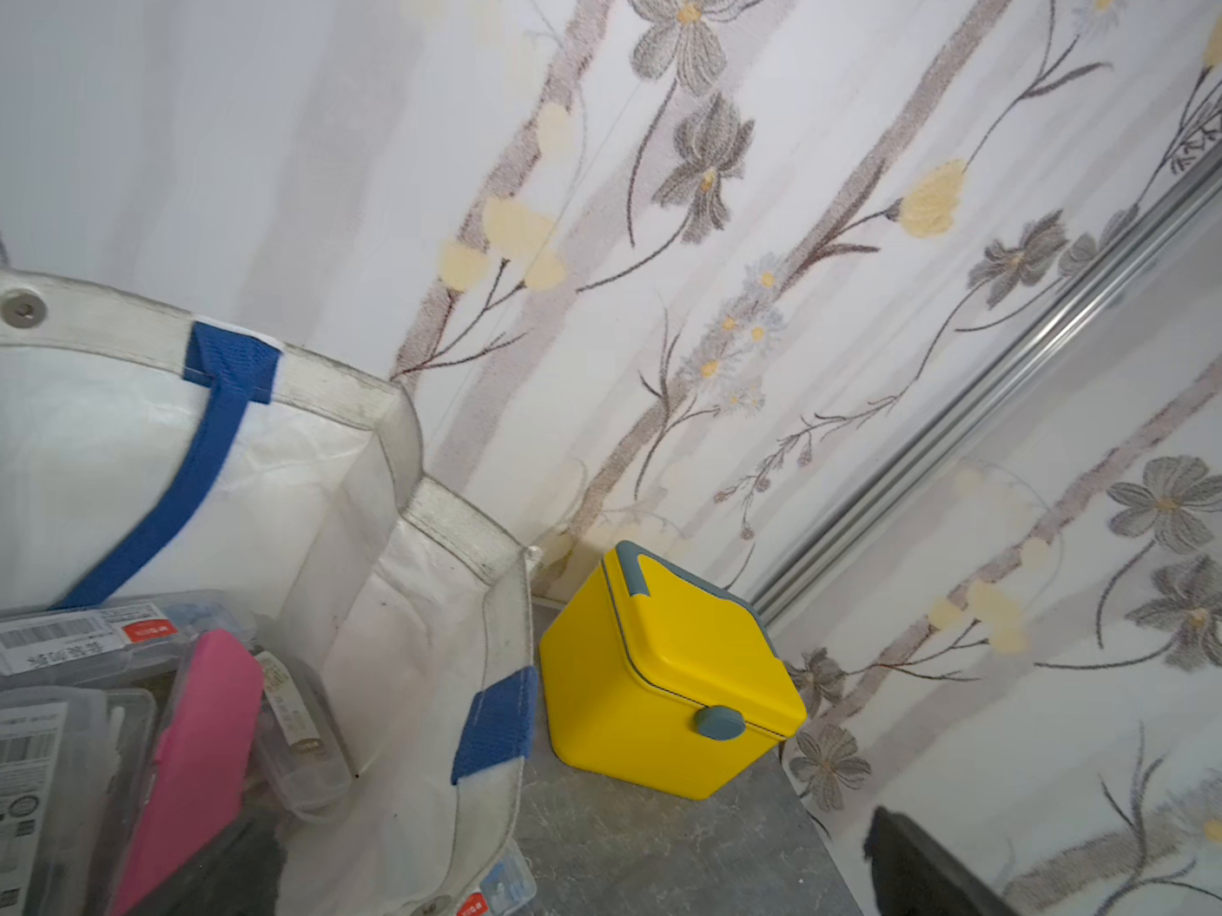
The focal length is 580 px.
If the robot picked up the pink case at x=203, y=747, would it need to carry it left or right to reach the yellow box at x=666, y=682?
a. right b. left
a. right
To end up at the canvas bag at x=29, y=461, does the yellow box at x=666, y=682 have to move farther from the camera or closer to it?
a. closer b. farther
a. closer
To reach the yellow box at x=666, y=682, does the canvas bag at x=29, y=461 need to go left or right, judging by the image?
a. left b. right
b. right
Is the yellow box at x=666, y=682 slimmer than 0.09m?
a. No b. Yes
a. No
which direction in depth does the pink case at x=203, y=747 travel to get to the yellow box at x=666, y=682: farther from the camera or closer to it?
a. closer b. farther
b. farther
